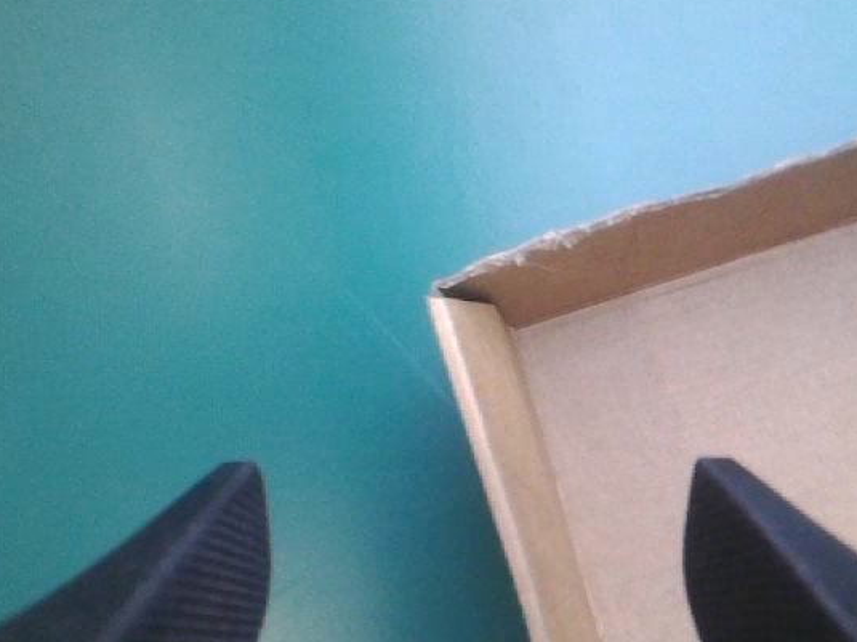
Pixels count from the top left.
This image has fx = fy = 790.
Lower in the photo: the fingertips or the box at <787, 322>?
The fingertips
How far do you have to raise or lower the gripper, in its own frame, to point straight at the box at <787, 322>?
Down by 3.4 centimetres
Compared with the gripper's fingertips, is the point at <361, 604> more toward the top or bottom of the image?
Bottom
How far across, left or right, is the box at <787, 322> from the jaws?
Right by 11.2 centimetres
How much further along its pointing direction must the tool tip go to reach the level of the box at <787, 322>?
16.3 centimetres
